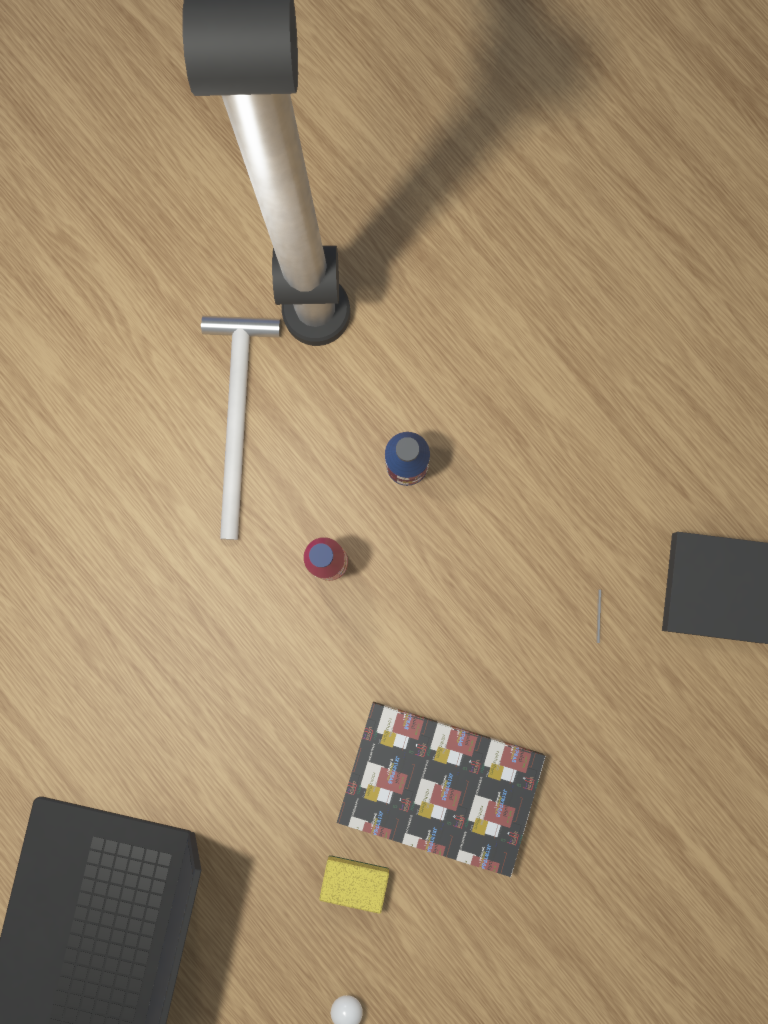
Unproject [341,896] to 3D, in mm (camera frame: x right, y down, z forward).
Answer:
(-57, 515, 1592)

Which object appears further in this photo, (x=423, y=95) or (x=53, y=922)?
(x=423, y=95)

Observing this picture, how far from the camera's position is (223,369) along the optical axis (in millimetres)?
1695

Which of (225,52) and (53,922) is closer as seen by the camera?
(225,52)

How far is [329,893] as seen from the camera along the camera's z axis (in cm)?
159.3

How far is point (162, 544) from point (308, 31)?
778 millimetres

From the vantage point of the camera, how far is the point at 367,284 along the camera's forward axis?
5.588ft

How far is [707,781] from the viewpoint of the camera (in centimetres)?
163.2

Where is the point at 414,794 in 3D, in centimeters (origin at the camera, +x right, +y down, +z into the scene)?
(4.1, 38.1, 160.5)

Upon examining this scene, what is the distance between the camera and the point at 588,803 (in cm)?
163.2

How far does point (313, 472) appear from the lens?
1.680 meters

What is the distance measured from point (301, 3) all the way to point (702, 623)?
1.062m

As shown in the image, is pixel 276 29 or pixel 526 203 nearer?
pixel 276 29

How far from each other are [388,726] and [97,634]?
0.428m

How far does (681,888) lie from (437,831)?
34.4 cm

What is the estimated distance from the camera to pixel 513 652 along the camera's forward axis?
165.2 centimetres

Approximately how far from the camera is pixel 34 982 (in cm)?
161.1
